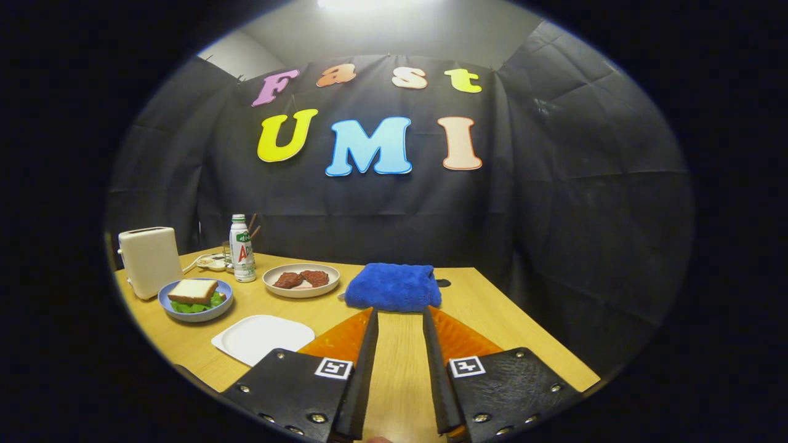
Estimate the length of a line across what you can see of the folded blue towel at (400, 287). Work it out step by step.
True size ≈ 18.1 cm
Endpoints: (348, 285), (439, 290)
Size in pixels = √((439 - 348)² + (290 - 285)²) = 91 px
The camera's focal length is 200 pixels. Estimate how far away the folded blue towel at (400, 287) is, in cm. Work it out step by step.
Depth = focal length · true size / size in pixels = 200 · 18.1 / 91 = 39.8 cm
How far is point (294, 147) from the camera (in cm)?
72.3
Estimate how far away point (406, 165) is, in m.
0.733
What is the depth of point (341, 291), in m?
0.444
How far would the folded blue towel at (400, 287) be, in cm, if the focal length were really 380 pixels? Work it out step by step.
Depth = focal length · true size / size in pixels = 380 · 18.1 / 91 = 75.6 cm
